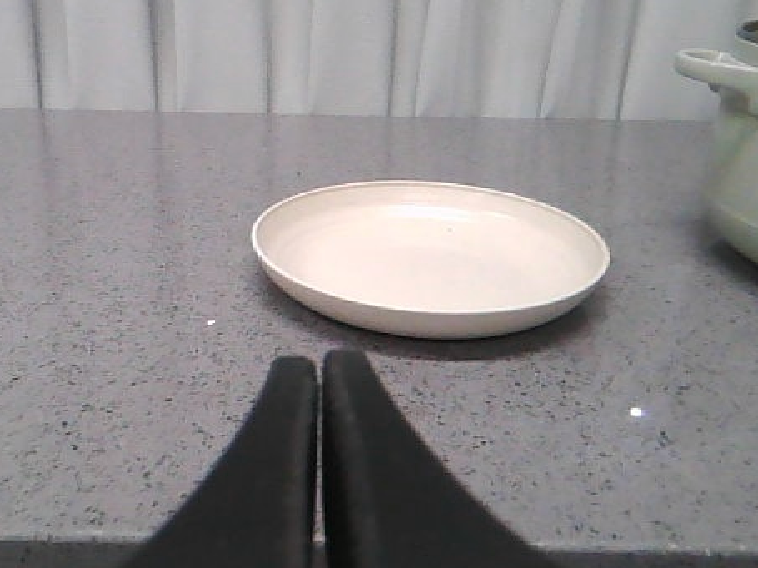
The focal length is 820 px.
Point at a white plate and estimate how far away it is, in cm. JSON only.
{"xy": [428, 260], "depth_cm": 48.1}
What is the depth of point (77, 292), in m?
0.454
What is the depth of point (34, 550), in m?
0.277
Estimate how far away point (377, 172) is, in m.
0.682
